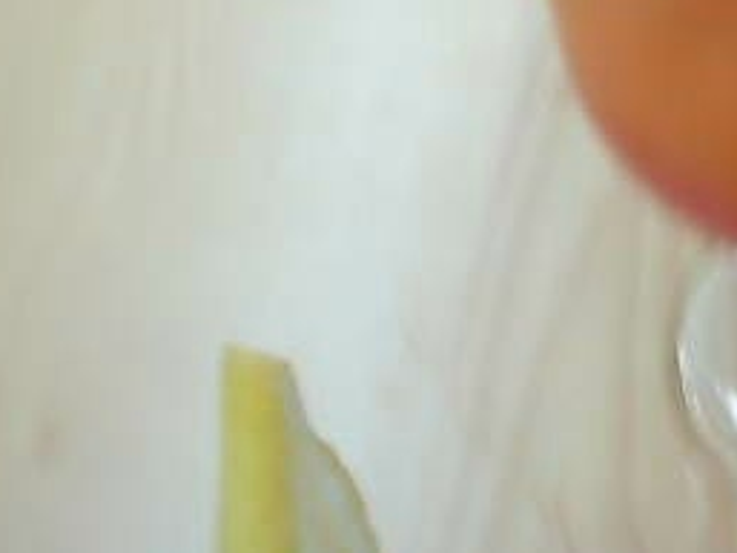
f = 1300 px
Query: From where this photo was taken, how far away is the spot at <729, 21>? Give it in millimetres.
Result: 138 mm
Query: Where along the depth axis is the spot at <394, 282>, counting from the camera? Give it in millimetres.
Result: 344 mm
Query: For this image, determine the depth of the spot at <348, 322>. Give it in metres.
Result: 0.344 m
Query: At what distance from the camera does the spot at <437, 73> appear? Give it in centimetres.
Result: 36.6 cm
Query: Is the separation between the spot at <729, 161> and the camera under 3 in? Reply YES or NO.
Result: NO
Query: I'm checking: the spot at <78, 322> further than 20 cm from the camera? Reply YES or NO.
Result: YES
